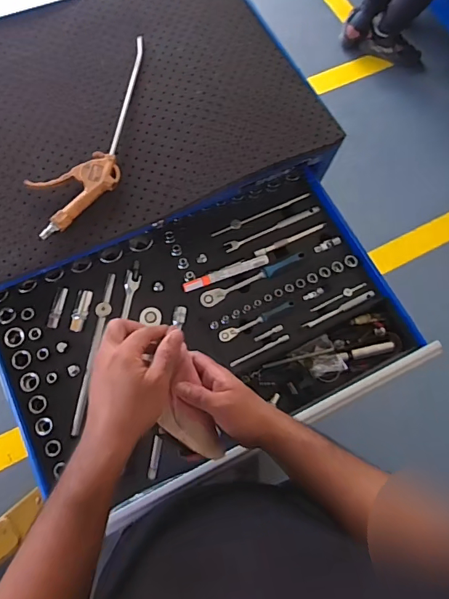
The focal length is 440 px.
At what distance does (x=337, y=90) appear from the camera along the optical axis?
7.320ft

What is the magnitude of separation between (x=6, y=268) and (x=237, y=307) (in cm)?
34.4

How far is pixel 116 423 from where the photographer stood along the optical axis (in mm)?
416

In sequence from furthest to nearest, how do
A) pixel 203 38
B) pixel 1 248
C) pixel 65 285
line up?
pixel 203 38
pixel 65 285
pixel 1 248

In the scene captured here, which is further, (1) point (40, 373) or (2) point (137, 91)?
(2) point (137, 91)

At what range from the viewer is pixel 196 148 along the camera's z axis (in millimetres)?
666

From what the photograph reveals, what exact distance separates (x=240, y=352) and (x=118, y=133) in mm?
395

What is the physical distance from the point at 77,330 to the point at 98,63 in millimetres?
447

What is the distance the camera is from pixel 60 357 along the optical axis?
2.077 feet

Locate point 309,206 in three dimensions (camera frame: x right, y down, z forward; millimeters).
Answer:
(148, -163, 771)

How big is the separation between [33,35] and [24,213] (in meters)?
0.359

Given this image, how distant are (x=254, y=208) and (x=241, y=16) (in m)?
0.355

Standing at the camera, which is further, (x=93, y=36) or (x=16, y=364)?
(x=93, y=36)

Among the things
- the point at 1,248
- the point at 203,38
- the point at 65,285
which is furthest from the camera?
the point at 203,38

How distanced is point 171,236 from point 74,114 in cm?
24.9

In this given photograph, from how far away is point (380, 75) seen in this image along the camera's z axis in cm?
215.6

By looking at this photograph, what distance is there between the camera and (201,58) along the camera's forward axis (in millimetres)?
729

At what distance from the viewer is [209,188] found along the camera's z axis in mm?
648

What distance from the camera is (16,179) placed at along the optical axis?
2.090 ft

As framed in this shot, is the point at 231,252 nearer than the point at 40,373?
No

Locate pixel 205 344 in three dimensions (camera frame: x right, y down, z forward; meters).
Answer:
(-0.030, 0.069, 0.668)

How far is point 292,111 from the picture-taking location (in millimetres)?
706

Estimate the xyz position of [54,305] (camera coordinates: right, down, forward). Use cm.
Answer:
(-26.4, 1.0, 66.2)
